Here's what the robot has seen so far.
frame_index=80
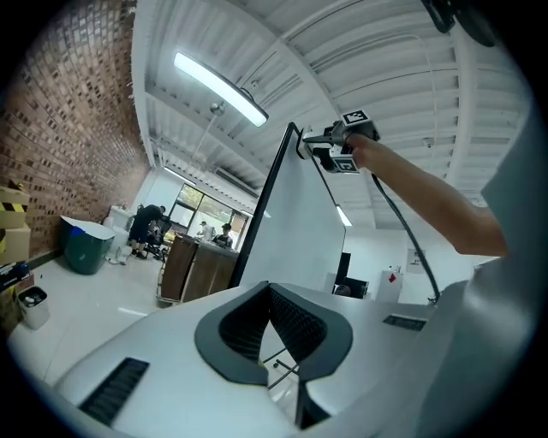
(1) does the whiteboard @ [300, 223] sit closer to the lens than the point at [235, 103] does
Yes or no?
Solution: Yes.
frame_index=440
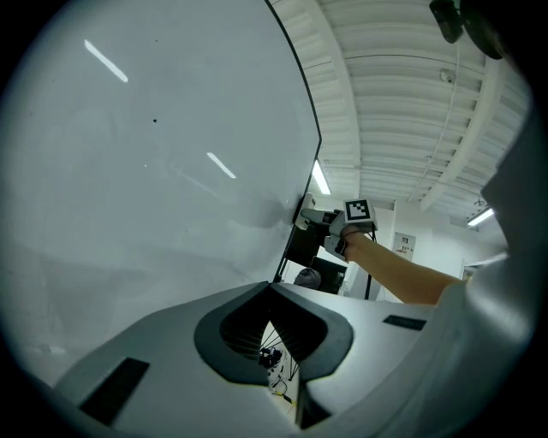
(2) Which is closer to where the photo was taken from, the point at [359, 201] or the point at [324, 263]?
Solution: The point at [359, 201].
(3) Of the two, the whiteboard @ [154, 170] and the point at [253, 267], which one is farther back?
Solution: The point at [253, 267].
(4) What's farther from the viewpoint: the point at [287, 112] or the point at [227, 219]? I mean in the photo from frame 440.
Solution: The point at [287, 112].
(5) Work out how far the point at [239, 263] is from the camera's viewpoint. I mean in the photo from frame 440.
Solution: Approx. 233mm.
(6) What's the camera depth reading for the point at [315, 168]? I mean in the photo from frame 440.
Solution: Approx. 2005mm.
